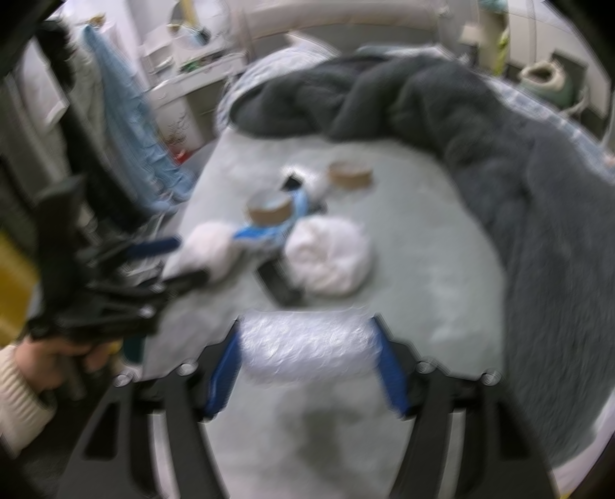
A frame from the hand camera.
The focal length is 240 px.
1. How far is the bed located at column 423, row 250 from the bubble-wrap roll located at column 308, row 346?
17 cm.
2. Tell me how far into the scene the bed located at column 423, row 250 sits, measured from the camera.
21 cm.
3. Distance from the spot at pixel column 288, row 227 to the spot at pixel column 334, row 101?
29 cm.
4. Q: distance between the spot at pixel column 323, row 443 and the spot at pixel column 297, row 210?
20 cm.
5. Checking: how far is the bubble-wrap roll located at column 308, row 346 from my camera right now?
10 cm.
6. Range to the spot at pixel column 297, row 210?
23 cm.
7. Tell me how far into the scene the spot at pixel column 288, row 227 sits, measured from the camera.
21 cm.
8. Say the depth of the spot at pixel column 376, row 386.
14 cm.
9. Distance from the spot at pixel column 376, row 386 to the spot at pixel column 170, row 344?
19 cm.
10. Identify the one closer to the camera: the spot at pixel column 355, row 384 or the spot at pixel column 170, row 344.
The spot at pixel column 355, row 384.
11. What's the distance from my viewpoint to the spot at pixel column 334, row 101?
35 cm.
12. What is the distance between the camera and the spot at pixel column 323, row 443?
12 cm.
